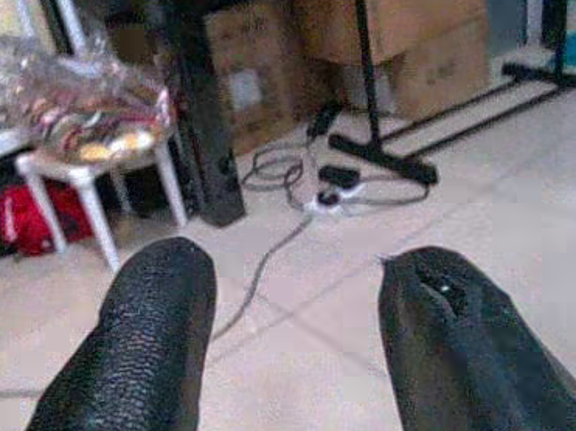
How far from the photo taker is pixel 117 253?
54.13 inches

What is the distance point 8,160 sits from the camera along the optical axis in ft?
4.67

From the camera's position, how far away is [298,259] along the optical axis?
124.4 centimetres

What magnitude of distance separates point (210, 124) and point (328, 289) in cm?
43.6

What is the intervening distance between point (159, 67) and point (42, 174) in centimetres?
32.9

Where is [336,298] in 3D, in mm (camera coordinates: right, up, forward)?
(84, -146, 1121)

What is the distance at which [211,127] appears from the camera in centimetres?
132.9

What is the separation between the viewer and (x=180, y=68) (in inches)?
49.53

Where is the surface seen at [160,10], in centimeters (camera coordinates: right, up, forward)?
(-24.6, 39.7, 122.2)

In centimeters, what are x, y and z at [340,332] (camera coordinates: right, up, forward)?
(8.6, -19.2, 104.6)

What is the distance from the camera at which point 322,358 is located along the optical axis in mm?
1005

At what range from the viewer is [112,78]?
1196 millimetres

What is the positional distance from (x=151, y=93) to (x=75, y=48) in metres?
0.35

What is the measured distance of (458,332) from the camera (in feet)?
0.23

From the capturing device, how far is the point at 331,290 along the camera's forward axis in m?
1.15
